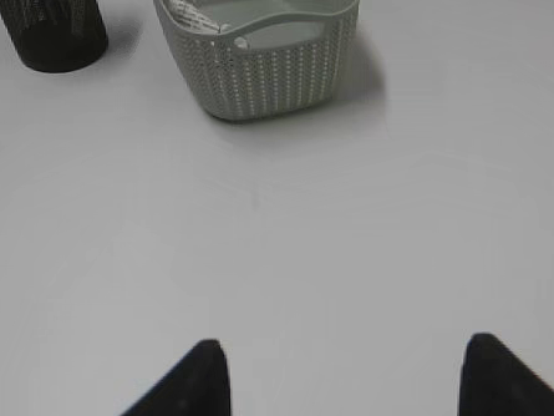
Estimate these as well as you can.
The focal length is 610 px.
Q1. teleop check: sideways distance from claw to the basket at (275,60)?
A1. Left 4.7 cm.

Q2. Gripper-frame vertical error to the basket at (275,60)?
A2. Up 1.8 cm.

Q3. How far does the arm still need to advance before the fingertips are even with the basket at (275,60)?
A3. 36.7 cm.

